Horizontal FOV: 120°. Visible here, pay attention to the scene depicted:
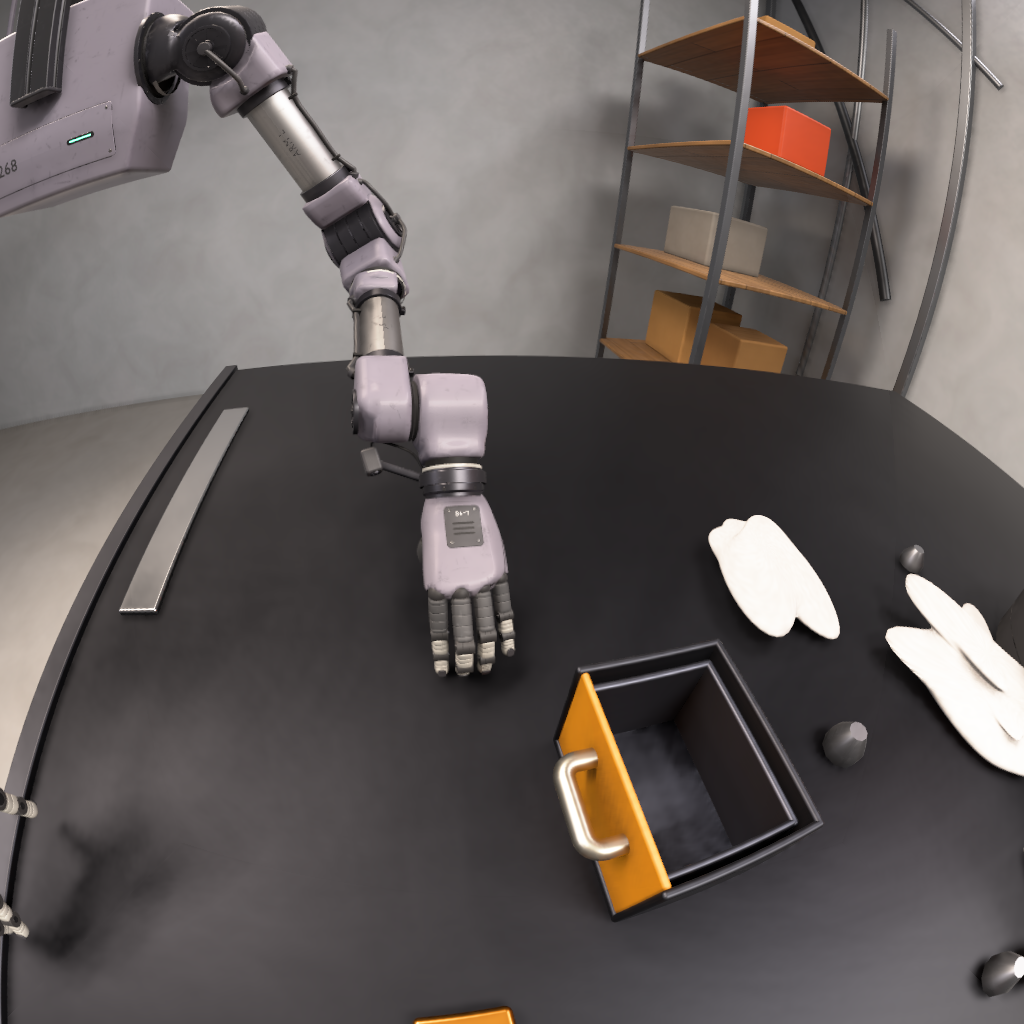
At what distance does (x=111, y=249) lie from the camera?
213.8 cm

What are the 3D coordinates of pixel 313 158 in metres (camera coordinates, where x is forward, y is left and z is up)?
(0.449, 0.240, 0.427)

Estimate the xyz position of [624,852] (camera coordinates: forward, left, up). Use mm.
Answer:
(258, -73, -221)

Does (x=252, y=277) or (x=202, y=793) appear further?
(x=252, y=277)

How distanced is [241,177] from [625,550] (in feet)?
10.432

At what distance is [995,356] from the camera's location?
4.585 feet

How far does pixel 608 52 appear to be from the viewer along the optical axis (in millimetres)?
2129

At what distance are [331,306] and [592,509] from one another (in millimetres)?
2853

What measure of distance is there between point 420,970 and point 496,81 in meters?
3.551

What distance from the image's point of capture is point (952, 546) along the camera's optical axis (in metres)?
0.722

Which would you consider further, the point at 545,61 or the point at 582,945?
the point at 545,61

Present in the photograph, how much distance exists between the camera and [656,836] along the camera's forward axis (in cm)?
32.3

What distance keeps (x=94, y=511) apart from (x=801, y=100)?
442.0 centimetres

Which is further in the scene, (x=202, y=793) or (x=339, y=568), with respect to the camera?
(x=339, y=568)

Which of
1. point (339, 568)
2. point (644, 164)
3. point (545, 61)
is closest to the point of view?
point (339, 568)

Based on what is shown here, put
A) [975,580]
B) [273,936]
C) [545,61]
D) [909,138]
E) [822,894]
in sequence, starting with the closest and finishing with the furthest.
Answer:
[273,936], [822,894], [975,580], [909,138], [545,61]

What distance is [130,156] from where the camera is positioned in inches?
13.05

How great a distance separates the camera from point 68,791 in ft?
0.892

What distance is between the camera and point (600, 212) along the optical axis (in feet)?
9.353

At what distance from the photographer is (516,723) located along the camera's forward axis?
42.6 centimetres

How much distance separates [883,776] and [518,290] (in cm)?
328.5

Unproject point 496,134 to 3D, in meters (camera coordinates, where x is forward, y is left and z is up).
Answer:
(2.409, 0.096, 2.346)

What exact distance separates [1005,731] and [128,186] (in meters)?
4.198
